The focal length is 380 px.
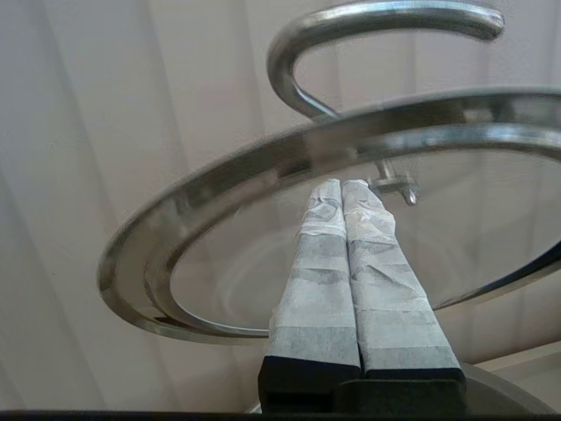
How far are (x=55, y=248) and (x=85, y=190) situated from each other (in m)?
0.064

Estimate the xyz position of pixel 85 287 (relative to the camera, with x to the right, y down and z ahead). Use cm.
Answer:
(-18.4, 7.4, 37.8)

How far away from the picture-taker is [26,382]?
0.412 m

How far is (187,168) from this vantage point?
0.346 m

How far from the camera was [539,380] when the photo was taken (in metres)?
0.418

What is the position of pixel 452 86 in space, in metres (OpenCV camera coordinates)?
(0.159, -0.115, 0.342)

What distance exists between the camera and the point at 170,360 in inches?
16.65

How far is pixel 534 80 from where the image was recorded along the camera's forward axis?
34.6 centimetres

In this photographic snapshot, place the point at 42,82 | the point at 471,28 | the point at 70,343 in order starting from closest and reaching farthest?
the point at 471,28 < the point at 42,82 < the point at 70,343

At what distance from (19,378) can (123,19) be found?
0.365 metres

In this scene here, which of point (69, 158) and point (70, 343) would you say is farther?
point (70, 343)

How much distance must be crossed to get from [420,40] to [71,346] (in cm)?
44.5

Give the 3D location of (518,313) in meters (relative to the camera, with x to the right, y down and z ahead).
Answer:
(0.286, 0.124, 0.436)

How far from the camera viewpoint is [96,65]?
1.015ft

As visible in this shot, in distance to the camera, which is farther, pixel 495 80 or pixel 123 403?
pixel 123 403

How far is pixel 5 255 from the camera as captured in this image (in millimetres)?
357

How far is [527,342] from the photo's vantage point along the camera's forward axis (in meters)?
0.450

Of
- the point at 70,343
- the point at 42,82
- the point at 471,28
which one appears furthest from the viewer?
the point at 70,343

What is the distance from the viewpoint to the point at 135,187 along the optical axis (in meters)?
0.347

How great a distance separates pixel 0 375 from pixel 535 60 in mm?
606

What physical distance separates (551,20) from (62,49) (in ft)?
1.357

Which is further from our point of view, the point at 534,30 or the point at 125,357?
the point at 125,357

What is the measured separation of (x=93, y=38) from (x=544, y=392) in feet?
1.846
